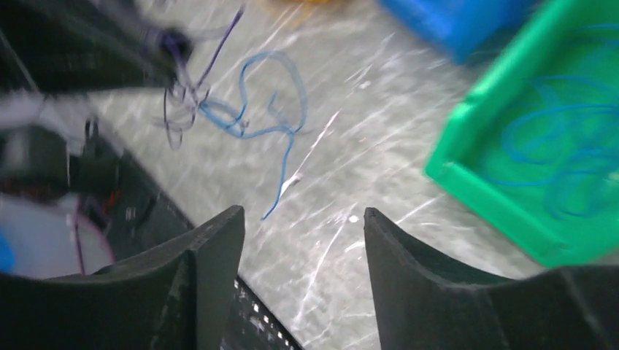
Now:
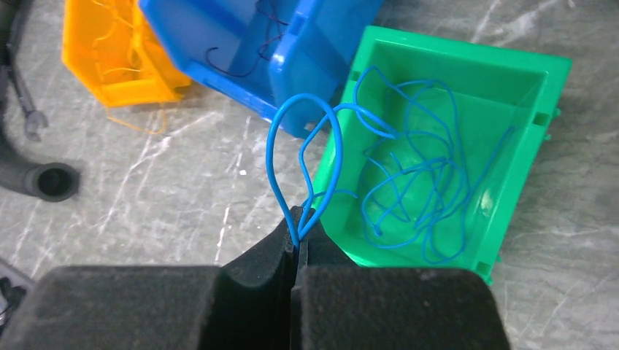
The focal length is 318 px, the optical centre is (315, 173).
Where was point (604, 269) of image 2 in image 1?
out of view
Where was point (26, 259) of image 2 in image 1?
[114, 112]
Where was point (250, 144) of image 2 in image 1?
[380, 61]
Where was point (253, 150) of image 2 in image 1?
[382, 67]
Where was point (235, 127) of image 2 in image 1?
[370, 42]
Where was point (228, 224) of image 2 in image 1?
[330, 130]
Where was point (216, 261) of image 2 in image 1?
[304, 160]
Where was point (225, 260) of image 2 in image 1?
[314, 162]
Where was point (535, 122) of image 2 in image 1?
out of view
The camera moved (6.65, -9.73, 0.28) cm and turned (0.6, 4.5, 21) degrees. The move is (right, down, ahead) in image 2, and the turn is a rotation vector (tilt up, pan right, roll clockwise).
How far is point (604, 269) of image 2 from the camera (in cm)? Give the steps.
Match in image 1: out of view, so can't triangulate
Depth by eye ≈ 22.0 cm
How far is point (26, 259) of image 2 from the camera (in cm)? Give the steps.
Match in image 1: (114, 112)
Lens distortion: small
Corrected for the turn = (114, 112) rotated by (-0.6, -4.5, -21) degrees = (69, 197)
Shift in y = 197 - 259 = -62 px
Pixels from centre = 197 - 173 = 24 px
Depth = (focal length × move down - pixels from centre × move ahead) / shift = (318 × (-9.73) - 24 × 0.28) / (-62) = (-3094.14 - 6.72) / (-62) = -3100.86 / (-62) = 50.0 cm
